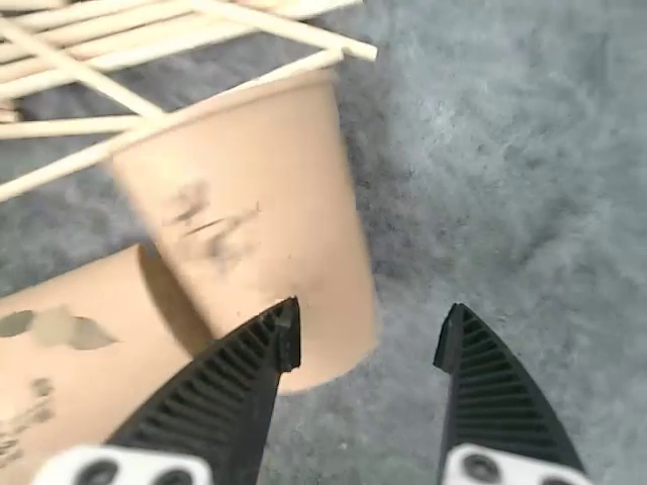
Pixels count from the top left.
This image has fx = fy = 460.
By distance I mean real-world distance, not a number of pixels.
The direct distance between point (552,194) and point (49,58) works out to 0.20 metres.
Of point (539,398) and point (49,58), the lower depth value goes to point (539,398).
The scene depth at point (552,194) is 0.19 metres.
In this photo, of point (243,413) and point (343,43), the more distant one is point (343,43).
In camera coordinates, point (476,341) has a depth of 0.11 metres.
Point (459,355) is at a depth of 0.11 metres.
